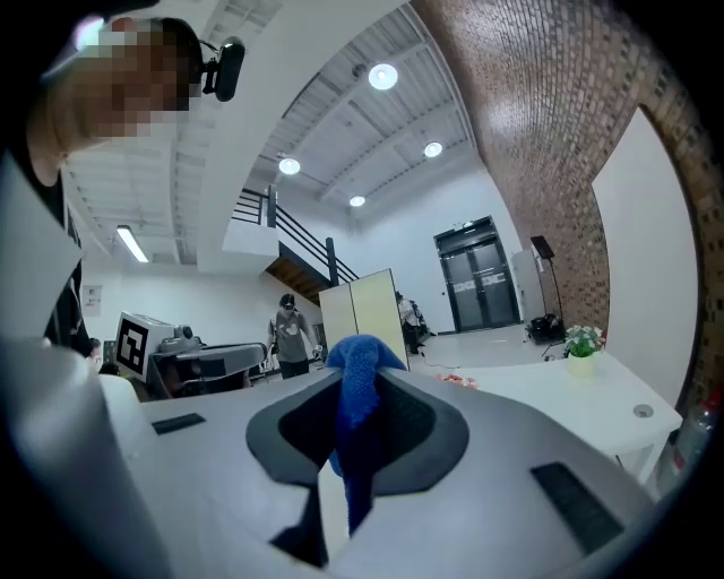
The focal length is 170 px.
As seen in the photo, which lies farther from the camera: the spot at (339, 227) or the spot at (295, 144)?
The spot at (339, 227).

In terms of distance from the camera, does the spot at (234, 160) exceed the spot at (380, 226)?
No.

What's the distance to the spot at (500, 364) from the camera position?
About 211 centimeters.

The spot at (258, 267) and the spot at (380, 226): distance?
About 458 centimeters.

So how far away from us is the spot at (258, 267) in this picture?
About 331 centimeters.

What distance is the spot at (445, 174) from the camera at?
About 477 centimeters.

